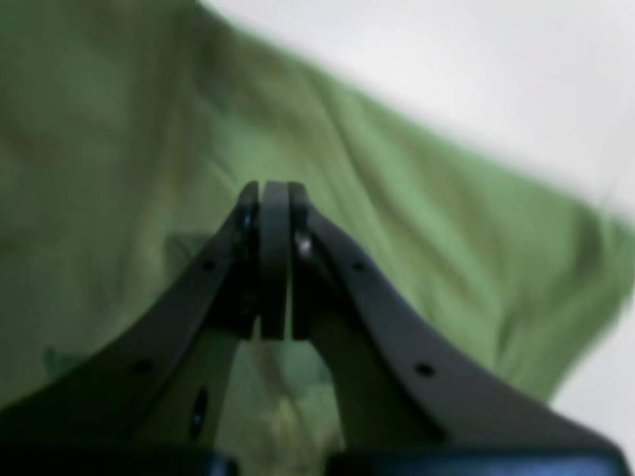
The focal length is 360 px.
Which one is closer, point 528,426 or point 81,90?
point 528,426

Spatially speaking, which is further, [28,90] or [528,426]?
[28,90]

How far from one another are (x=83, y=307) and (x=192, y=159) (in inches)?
3.70

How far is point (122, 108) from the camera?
0.18m

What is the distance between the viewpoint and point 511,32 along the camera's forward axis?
0.19 m

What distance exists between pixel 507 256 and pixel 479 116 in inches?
3.00

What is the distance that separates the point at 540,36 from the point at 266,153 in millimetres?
152

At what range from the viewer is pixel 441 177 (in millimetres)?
197

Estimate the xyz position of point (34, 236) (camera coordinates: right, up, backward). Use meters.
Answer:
(-0.144, 0.001, -0.170)

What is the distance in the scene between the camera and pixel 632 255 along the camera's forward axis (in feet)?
0.71

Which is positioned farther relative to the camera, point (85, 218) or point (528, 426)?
point (85, 218)

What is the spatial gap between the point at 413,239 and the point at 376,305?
134mm

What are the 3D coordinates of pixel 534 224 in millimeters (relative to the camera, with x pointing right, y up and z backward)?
(115, 7, -205)

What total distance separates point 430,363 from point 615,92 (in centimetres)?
22.0

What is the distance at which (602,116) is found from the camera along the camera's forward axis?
20.5cm

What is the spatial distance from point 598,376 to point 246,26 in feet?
0.91

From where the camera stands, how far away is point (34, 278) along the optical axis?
169 mm

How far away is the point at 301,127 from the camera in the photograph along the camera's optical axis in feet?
0.61

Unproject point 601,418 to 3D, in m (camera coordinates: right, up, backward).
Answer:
(0.168, -0.108, -0.231)

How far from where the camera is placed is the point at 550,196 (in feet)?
0.67

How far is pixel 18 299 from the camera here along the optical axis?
0.17 meters
